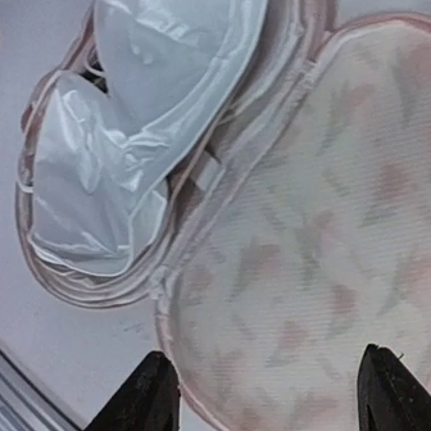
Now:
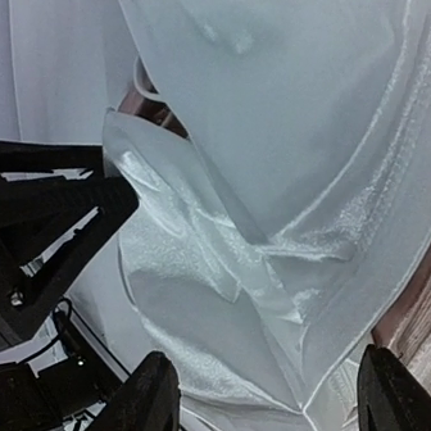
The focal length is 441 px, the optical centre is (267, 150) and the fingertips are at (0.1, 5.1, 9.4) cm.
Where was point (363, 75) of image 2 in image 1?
[190, 80]
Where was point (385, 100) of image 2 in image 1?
[195, 89]
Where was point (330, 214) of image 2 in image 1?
[167, 125]
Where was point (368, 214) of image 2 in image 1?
[180, 128]
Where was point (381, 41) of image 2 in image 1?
[201, 71]
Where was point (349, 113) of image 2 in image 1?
[181, 92]
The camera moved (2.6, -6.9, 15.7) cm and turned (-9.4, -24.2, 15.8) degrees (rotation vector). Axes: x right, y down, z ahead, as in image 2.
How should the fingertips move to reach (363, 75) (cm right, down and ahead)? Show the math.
Same point in image 1: (190, 80)
Lens distortion: small
With the camera's turn undone = (190, 80) rotated by (9.4, 24.2, -15.8) degrees = (350, 1)
Shift in y = 1 - 75 = -74 px
Pixels from centre = 1 - 150 = -149 px
Depth = (focal length * move down - pixels from centre * move ahead) / shift = (441 * (-6.9) - (-149) * 15.7) / (-74) = (-3042.9 - (-2339.3)) / (-74) = -703.6 / (-74) = 9.5 cm
Right of the camera = (x - centre x) * depth / focal length = (363 - 267) * 9.5 / 441 = 2.1 cm
Down from the camera = (y - centre y) * depth / focal length = (75 - 150) * 9.5 / 441 = -1.6 cm
Offset = (right, down, depth) - fingertips = (2.1, -1.6, 9.5) - (0.1, 5.1, 9.4) = (2.0, -6.7, 0.1) cm
If I closed now, would that point be between the fingertips? no
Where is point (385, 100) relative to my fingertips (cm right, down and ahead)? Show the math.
Same point in image 1: (195, 89)
Lens distortion: small
With the camera's turn undone = (195, 89) rotated by (9.4, 24.2, -15.8) degrees = (358, 8)
Shift in y = 8 - 100 = -92 px
Pixels from centre = 8 - 150 = -142 px
Depth = (focal length * move down - pixels from centre * move ahead) / shift = (441 * (-6.9) - (-142) * 15.7) / (-92) = (-3042.9 - (-2229.4)) / (-92) = -813.5 / (-92) = 8.8 cm
Right of the camera = (x - centre x) * depth / focal length = (385 - 267) * 8.8 / 441 = 2.4 cm
Down from the camera = (y - centre y) * depth / focal length = (100 - 150) * 8.8 / 441 = -1.0 cm
Offset = (right, down, depth) - fingertips = (2.4, -1.0, 8.8) - (0.1, 5.1, 9.4) = (2.3, -6.1, -0.6) cm
If I closed now, would that point be between the fingertips? no
